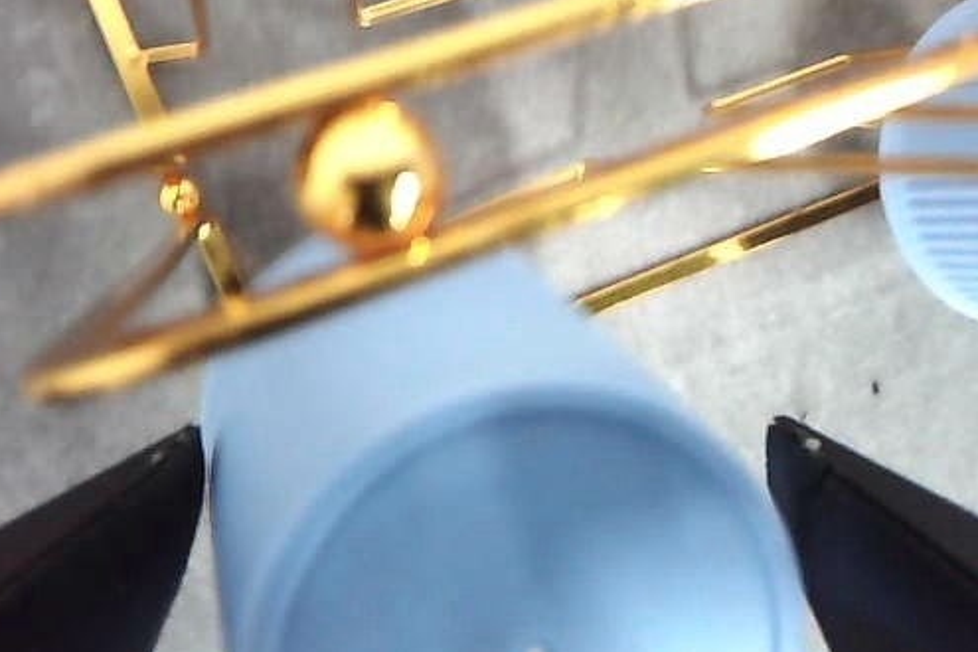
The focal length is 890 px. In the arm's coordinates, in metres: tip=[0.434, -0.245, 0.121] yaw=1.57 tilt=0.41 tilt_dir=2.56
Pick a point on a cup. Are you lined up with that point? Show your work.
Cup: at (494, 566)
Where the gripper would land: (488, 451)
Error right in the picture ≈ -0.008 m
Error up in the picture ≈ -0.004 m
Picture right, in the arm's axes = (cos(yaw), sin(yaw)) = (cos(1.57), sin(1.57)) = (0.001, 1.000)
Picture up, in the arm's axes = (-sin(yaw), cos(yaw)) = (-1.000, 0.001)
Move = error right × picture right + error up × picture up = -0.008 × (0.001, 1.000) + (-0.004) × (-1.000, 0.001) = (0.004, -0.008) m
Goal = tip + move = (0.434, -0.245) + (0.004, -0.008) = (0.438, -0.253) m
Length of the move = √(0.004² + (-0.008)²) = 0.009 m
Lined up (within 0.02 m)? 0.009 < 0.02, so yes
